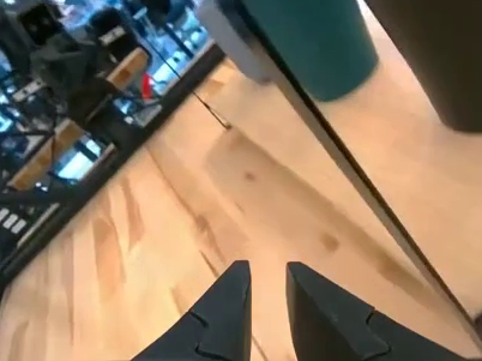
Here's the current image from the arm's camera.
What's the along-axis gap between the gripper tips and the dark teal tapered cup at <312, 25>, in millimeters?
Around 168 millimeters forward.
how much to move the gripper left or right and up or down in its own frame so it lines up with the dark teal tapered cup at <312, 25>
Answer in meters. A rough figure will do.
It's 0.03 meters to the right and 0.08 meters up in the gripper's frame.
